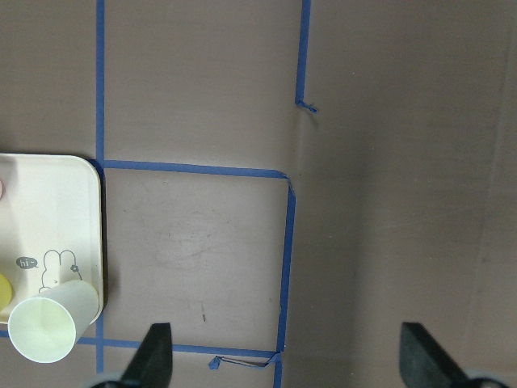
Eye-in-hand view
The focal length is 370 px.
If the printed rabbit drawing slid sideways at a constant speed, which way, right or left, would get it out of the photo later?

Right.

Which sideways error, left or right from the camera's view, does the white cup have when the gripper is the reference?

Left.

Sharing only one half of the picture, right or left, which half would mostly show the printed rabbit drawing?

Left.

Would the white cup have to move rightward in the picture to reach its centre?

Yes.

